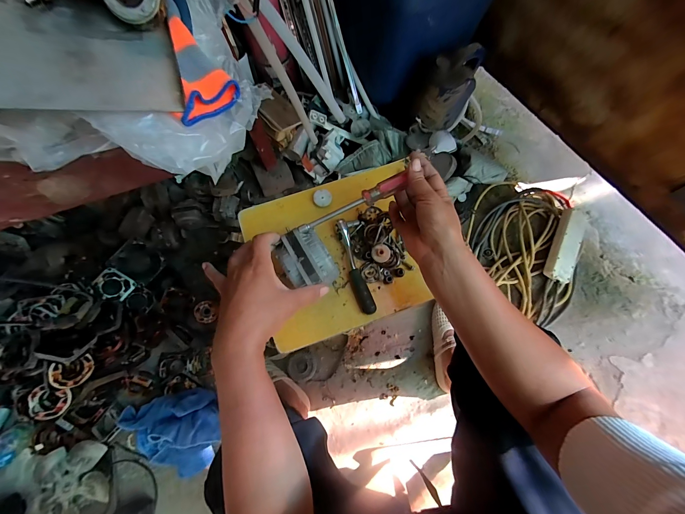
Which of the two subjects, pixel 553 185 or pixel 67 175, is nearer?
pixel 67 175

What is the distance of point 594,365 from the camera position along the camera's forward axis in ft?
2.77

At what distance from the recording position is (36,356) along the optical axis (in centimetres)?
63.0

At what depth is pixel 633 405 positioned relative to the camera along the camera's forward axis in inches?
32.17

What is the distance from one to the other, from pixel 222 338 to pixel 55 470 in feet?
2.57

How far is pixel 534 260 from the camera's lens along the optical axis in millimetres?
900

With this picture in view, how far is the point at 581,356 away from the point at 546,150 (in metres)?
0.72

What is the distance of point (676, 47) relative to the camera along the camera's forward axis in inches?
23.07

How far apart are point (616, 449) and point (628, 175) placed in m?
0.88

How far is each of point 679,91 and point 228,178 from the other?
1.05 meters

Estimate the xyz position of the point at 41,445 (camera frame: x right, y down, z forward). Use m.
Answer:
(-0.749, 0.469, 0.741)

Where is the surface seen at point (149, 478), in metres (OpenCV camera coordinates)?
(-0.481, 0.553, 0.744)

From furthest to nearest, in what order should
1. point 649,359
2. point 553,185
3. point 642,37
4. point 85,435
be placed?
1. point 553,185
2. point 649,359
3. point 85,435
4. point 642,37

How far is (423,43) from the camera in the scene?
73.6cm

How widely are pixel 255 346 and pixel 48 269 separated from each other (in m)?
0.86

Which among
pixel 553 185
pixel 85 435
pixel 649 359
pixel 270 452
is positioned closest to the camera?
pixel 270 452

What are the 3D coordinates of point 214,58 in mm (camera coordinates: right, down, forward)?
(-131, -203, 305)

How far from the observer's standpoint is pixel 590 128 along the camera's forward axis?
2.650 ft

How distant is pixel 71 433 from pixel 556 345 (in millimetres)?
988

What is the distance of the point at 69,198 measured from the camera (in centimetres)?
32.4

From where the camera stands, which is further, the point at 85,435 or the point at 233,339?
the point at 85,435

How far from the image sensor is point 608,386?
0.83 m

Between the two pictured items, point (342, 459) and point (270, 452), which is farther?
point (342, 459)
